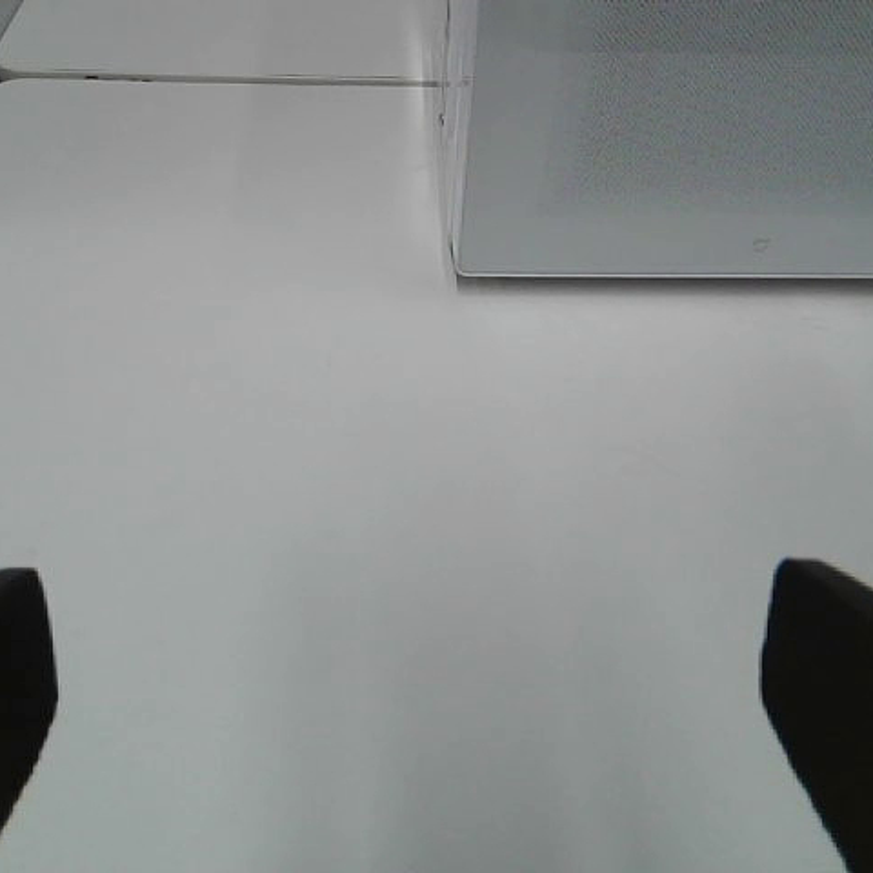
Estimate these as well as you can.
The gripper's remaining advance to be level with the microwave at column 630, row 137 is 35.7 centimeters.
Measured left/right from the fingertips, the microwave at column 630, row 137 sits 11.1 centimeters right.
